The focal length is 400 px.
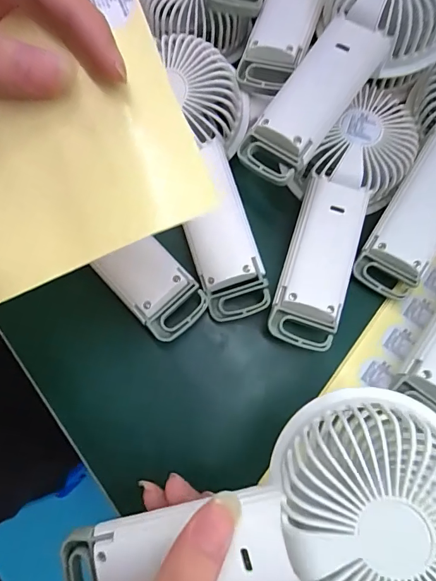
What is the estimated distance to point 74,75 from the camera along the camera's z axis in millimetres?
151

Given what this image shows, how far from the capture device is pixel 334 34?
224mm

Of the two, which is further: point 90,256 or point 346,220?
point 346,220

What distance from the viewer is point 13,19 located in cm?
14.8

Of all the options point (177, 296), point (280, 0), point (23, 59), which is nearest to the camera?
point (23, 59)

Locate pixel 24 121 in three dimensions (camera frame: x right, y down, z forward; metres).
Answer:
(-0.081, -0.071, 0.161)

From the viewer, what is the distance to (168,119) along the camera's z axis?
156 millimetres

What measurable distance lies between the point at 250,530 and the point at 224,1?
0.971ft

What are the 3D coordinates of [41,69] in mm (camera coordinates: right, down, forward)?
(-69, -87, 149)

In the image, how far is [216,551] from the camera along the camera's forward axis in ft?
0.54

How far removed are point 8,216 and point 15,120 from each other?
0.04 meters

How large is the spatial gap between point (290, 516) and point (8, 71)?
206mm

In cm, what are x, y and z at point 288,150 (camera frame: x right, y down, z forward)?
(4.1, -8.3, 22.8)

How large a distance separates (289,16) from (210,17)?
11.1cm

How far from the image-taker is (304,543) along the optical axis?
0.531 feet

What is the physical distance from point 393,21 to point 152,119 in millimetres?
160

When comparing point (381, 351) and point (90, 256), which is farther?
point (381, 351)

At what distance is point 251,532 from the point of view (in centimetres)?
17.0

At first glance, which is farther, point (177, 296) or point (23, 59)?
point (177, 296)

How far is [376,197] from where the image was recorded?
26.2 centimetres

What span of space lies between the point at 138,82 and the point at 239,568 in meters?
0.20

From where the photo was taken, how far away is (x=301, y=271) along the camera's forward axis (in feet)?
0.78

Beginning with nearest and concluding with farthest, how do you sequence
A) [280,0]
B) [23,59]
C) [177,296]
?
[23,59] < [177,296] < [280,0]
